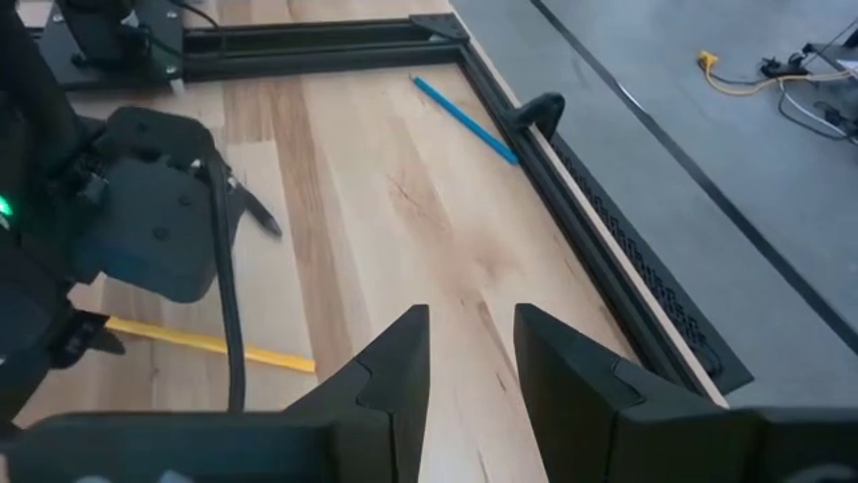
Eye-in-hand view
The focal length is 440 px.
Lateral offset, tool tip to the blue pencil in inches? right: 2.3in
how far forward along the approach axis is the blue pencil relative to the finger tips
(in inches) ~13.8in
